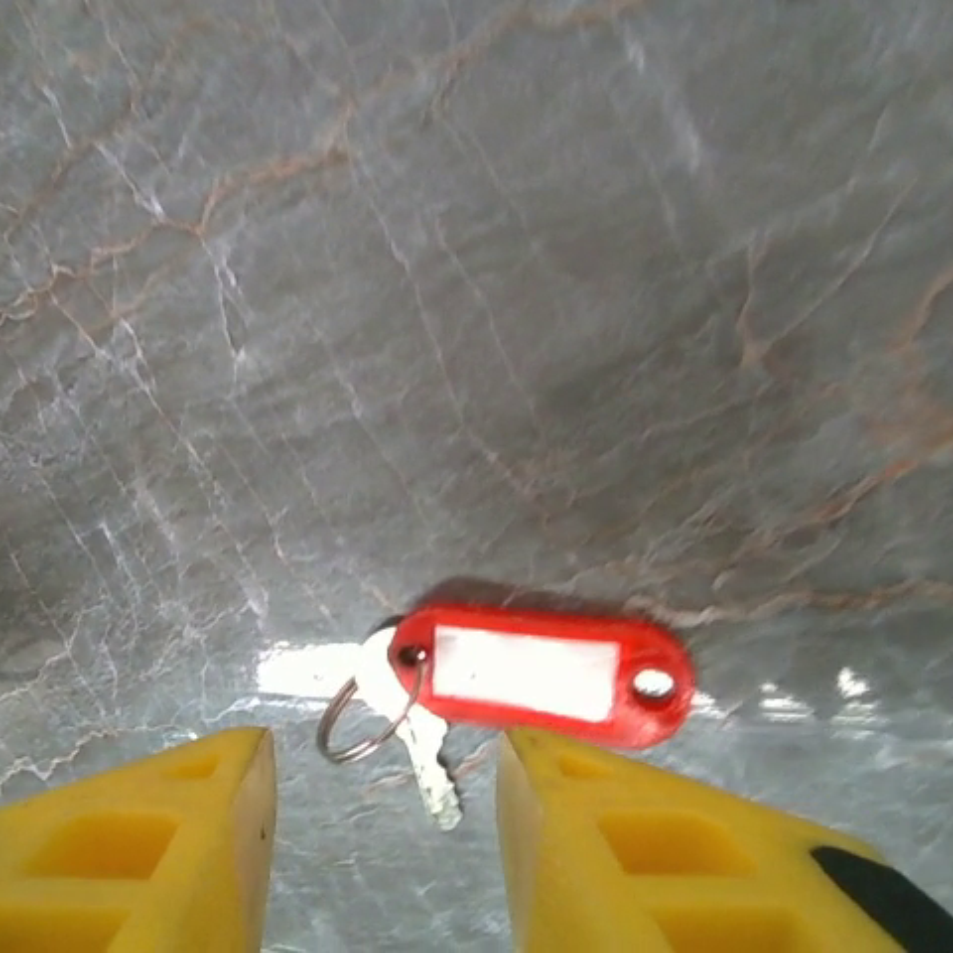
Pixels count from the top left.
Where in the image can you see a red plastic tag?
Answer:
x=546, y=674
